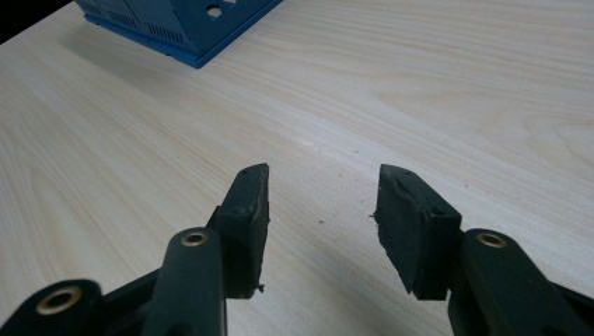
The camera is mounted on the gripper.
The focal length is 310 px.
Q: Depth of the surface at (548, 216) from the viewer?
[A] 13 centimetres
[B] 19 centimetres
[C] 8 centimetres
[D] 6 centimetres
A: [A] 13 centimetres
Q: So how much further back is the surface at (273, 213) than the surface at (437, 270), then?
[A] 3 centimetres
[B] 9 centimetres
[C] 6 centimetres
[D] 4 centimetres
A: [B] 9 centimetres
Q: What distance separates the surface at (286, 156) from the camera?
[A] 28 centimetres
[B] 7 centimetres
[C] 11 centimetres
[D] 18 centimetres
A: [D] 18 centimetres
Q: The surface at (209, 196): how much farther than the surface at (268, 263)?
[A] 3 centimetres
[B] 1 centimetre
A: [A] 3 centimetres
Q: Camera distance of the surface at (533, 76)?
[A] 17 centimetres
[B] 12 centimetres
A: [A] 17 centimetres
